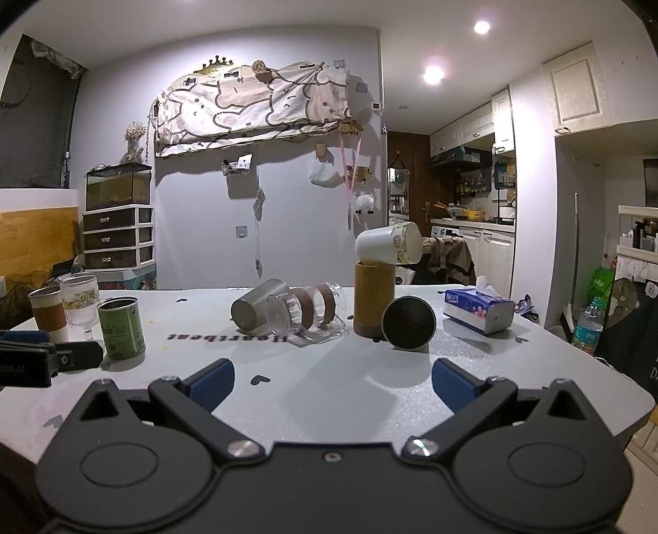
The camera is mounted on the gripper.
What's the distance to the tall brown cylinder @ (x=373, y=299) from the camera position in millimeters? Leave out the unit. 490
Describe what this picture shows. A black gripper faces a white table holding several cups and glasses, some lying on their sides, and a tissue box, with a patterned cloth on the wall and a kitchen area behind.
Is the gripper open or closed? It is open.
